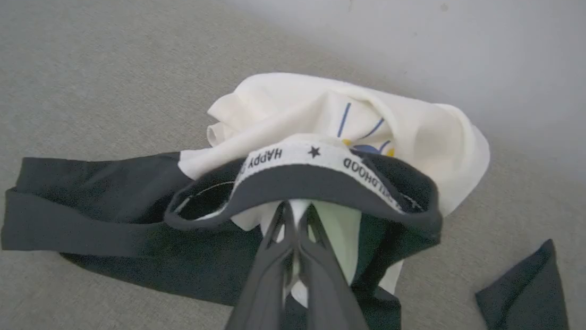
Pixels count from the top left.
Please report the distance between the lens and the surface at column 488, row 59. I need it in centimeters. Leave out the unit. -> 33.7
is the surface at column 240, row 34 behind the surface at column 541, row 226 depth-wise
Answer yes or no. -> yes
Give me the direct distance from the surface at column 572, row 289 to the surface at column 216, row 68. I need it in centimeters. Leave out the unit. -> 42.2
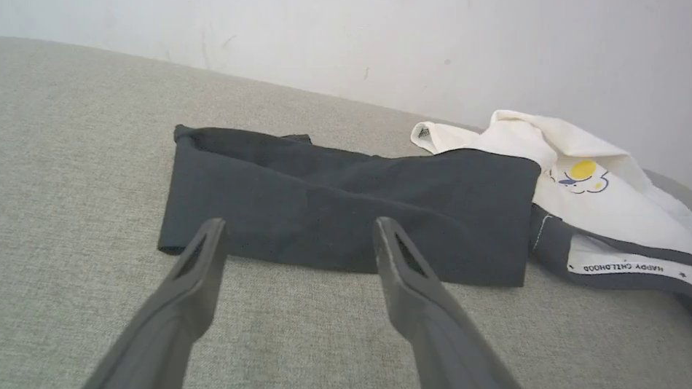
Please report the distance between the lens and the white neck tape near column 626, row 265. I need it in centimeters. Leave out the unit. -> 26.1
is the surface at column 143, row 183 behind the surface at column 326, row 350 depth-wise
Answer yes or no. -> yes
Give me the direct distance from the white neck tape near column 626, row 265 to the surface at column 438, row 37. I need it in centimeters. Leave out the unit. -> 42.2
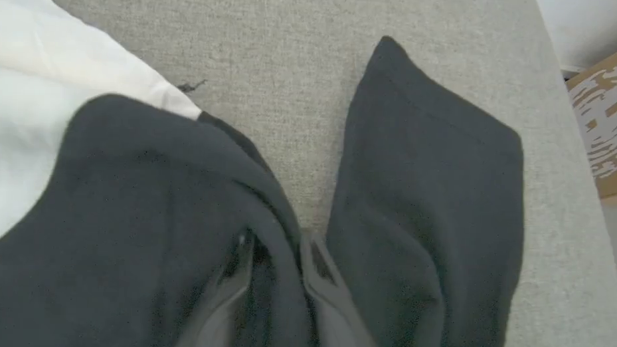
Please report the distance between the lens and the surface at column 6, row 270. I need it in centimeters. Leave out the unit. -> 9.3
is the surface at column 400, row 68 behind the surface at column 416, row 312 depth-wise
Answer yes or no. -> yes
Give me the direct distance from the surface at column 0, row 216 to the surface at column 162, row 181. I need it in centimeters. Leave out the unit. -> 5.6
